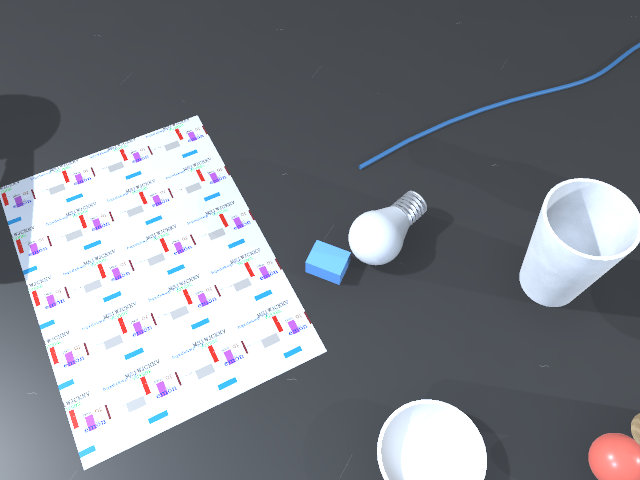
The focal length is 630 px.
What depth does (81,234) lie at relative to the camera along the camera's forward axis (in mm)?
587

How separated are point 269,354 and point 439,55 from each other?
1.312ft

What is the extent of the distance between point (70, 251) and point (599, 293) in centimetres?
48.2

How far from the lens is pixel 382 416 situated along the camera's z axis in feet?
1.643

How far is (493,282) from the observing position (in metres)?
0.563

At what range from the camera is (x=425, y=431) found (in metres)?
0.491

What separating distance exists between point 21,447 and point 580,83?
0.647m

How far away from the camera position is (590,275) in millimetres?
482

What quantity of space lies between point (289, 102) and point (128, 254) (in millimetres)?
237

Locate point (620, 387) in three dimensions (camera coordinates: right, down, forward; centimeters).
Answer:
(24.7, 12.1, 51.4)

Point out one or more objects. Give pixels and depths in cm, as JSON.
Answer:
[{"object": "bulb", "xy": [385, 229], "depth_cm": 53.6}]

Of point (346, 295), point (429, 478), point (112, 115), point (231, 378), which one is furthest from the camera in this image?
point (112, 115)

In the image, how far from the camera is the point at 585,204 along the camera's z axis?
511 mm

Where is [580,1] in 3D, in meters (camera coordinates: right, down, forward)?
(0.317, -0.290, 0.760)

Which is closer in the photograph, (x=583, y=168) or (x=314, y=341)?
(x=314, y=341)

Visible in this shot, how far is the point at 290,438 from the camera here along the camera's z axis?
1.613 feet

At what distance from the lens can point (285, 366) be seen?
1.712ft

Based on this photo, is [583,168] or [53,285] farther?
[583,168]
